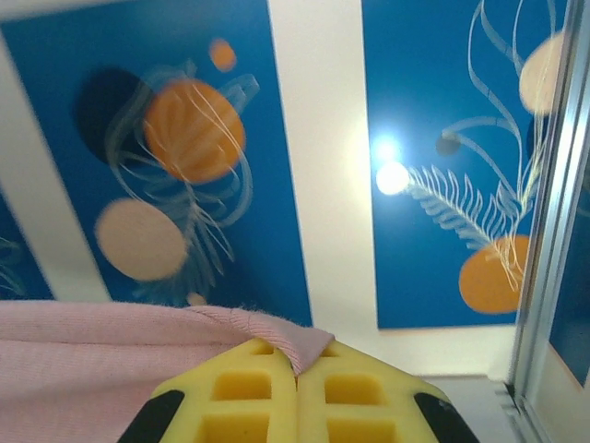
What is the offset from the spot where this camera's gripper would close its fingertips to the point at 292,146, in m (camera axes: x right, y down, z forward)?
(-0.002, -0.151, 0.473)

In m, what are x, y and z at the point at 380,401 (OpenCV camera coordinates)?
(0.016, 0.032, 0.065)

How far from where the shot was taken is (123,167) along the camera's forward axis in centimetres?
61.5

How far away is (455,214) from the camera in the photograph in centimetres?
58.7

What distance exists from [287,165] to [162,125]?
0.209 m

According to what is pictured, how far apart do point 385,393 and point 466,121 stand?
54.7 cm

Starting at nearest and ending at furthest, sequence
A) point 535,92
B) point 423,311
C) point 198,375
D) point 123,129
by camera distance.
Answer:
point 198,375 < point 535,92 < point 123,129 < point 423,311

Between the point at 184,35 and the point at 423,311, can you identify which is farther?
the point at 423,311

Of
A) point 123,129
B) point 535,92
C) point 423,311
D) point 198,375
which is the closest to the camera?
point 198,375

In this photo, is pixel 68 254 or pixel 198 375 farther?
pixel 68 254

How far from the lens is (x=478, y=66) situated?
494 mm

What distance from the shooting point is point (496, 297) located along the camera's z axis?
647 millimetres

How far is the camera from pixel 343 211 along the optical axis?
605 mm

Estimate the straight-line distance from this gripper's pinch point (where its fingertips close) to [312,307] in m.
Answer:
0.619

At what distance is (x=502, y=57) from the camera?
0.486m

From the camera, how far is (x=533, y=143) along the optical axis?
1.734 feet

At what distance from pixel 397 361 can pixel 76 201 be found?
69.3 cm

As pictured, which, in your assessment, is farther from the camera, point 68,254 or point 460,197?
point 68,254

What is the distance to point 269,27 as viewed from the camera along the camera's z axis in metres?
0.500

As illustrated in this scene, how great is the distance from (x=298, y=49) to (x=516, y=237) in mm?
459

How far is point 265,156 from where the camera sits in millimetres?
579

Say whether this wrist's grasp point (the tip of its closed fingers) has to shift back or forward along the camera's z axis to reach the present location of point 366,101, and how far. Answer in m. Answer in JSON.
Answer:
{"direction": "forward", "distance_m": 0.434}

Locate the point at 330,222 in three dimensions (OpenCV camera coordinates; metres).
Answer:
(0.063, 0.002, 0.617)

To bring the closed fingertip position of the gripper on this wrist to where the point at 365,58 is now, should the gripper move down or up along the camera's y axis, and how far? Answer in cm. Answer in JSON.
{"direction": "up", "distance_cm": 26.1}

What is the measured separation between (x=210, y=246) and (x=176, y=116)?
0.767ft

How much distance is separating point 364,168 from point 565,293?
375 mm

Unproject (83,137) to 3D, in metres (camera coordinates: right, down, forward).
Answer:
(-0.350, -0.141, 0.599)
